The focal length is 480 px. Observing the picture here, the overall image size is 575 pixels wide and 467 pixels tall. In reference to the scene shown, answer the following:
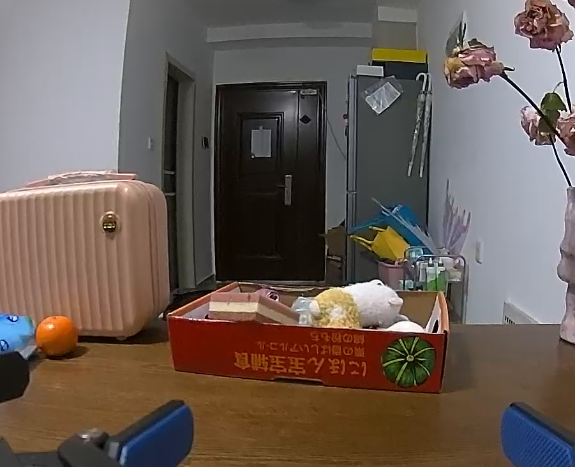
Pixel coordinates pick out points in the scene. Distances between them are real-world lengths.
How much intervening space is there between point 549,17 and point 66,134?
299.5cm

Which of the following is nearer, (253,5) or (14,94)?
(14,94)

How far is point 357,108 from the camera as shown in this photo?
3.173 metres

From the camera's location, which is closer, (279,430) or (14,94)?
(279,430)

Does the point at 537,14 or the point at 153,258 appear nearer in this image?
the point at 537,14

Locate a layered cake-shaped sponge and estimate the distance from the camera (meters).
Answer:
(241, 309), 0.528 meters

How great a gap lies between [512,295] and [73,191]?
143.1cm

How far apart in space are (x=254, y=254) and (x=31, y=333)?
454.9 centimetres

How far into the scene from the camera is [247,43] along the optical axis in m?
4.826

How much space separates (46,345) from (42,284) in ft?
0.380

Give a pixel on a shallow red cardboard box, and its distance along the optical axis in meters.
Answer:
(307,360), 0.513 meters

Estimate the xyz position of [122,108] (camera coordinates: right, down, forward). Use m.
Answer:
(-1.078, -0.826, 2.882)

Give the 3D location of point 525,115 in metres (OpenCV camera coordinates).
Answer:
(0.372, -0.201, 0.677)

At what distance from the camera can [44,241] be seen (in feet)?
2.182

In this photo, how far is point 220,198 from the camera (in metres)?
5.114

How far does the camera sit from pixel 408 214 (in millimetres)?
2895

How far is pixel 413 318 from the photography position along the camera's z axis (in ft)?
2.278

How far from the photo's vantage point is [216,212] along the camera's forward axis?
5.126m

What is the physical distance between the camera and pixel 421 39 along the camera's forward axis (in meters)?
3.359
